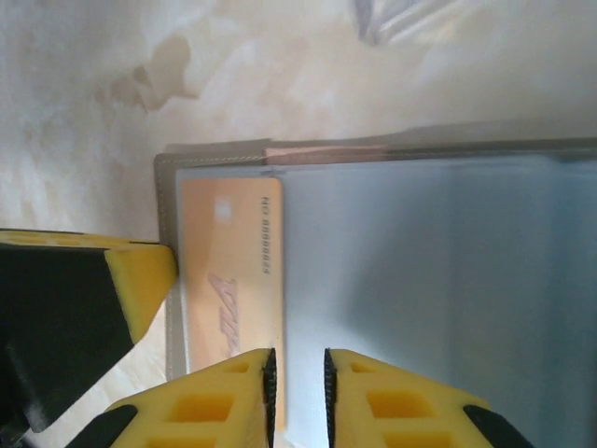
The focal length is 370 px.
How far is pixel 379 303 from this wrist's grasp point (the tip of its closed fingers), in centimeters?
3.1

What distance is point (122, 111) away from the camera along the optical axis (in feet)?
0.571

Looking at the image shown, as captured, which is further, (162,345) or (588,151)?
(162,345)

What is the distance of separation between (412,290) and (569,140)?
5.1 centimetres

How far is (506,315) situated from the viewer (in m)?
0.090

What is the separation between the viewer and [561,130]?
0.261 feet

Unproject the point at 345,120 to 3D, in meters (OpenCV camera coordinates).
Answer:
(0.014, -0.032, 0.109)

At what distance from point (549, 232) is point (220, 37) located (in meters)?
0.121

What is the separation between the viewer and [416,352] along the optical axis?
0.104 metres

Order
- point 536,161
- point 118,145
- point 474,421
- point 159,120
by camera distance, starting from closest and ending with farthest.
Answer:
point 474,421
point 536,161
point 159,120
point 118,145

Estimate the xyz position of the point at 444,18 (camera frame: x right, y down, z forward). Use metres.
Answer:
(0.036, -0.052, 0.090)

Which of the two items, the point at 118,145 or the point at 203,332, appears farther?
the point at 118,145

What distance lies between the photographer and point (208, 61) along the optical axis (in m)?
0.137

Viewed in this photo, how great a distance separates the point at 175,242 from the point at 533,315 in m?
0.136

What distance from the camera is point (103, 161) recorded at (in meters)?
0.190

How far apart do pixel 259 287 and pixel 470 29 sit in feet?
0.335

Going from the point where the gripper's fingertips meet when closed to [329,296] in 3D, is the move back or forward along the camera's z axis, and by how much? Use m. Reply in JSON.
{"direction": "forward", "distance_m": 0.025}

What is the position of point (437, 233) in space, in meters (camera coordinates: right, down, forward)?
(0.037, 0.002, 0.098)

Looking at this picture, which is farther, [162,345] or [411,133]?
[162,345]

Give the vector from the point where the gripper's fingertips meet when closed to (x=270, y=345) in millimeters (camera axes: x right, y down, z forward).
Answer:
(-11, 8, 43)

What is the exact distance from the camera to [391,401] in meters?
0.070

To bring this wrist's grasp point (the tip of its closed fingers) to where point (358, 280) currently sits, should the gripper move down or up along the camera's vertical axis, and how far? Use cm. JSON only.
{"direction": "up", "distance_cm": 1.9}

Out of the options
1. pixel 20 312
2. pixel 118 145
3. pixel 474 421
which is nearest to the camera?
pixel 474 421

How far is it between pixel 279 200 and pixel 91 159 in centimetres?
12.9

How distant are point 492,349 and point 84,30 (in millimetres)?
224

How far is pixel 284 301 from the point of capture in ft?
0.427

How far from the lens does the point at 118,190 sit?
0.185 metres
